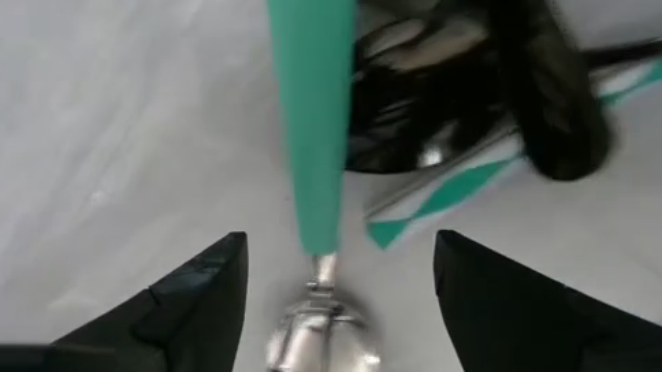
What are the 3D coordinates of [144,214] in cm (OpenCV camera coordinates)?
(-6.1, 0.9, 14.0)

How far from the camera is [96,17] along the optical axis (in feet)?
0.375

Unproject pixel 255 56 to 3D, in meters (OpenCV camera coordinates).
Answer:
(-0.021, -0.035, 0.117)

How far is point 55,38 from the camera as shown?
0.385 feet

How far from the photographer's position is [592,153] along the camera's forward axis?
0.361ft

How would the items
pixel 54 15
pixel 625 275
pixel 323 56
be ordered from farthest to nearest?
pixel 625 275, pixel 54 15, pixel 323 56

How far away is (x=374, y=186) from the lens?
12.8 centimetres

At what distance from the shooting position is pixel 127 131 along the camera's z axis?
0.421 feet

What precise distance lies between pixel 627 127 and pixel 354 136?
0.069 m

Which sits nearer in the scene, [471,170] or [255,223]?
[471,170]

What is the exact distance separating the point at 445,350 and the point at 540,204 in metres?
0.061

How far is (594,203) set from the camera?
0.421 ft

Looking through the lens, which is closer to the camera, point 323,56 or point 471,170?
point 323,56

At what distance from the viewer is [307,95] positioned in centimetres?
9.9

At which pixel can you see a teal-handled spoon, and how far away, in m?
(311, 133), 0.104 m

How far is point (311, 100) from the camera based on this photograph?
0.326 ft

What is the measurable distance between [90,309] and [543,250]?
15.7 centimetres

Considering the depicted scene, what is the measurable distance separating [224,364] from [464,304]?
4.9 cm
